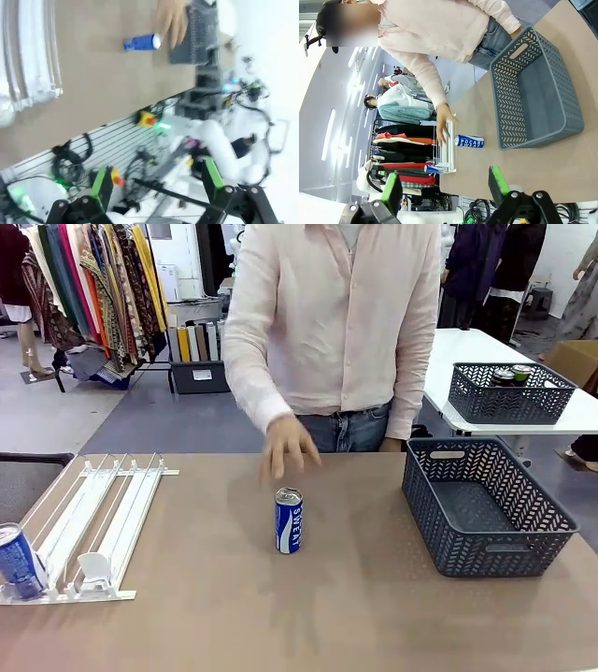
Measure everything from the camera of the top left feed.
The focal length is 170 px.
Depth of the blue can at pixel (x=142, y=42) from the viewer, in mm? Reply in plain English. Measured from the camera, the blue can at pixel (x=142, y=42) is 517 millimeters away.
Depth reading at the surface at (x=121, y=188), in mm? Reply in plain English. Seen from the camera, the surface at (x=121, y=188) lies at a depth of 882 millimeters.
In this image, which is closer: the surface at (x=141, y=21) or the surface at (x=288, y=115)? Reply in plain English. Of the surface at (x=141, y=21) and the surface at (x=288, y=115), the camera is closer to the surface at (x=141, y=21).
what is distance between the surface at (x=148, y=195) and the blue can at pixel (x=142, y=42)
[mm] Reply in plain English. Going straight from the surface at (x=148, y=195) to the blue can at pixel (x=142, y=42) covers 874 millimeters.
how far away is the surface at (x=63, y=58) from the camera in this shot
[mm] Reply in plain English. In this image, the depth of the surface at (x=63, y=58) is roughly 405 millimeters.
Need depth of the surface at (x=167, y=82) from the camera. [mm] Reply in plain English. From the lens, the surface at (x=167, y=82) is about 836 millimeters away.
